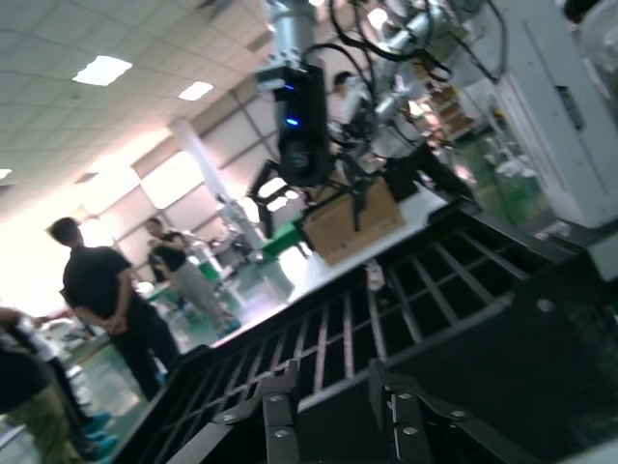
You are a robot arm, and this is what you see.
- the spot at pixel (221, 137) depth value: 7.15 meters
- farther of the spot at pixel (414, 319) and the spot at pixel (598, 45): the spot at pixel (598, 45)
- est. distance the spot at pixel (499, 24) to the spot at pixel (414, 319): 1.28 meters
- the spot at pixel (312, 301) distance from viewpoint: 0.62 meters
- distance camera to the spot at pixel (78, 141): 5.67 meters
